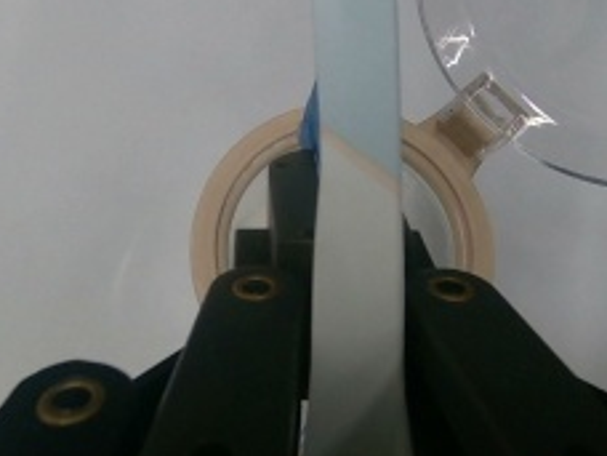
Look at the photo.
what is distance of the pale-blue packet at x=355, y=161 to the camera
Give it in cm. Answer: 8.3
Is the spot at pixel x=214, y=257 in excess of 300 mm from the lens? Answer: nope
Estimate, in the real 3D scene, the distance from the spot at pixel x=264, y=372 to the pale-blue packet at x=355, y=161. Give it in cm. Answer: 3.3
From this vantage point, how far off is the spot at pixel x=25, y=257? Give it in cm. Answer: 23.2
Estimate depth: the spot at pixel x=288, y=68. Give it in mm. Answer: 258
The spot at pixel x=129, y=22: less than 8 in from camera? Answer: nope
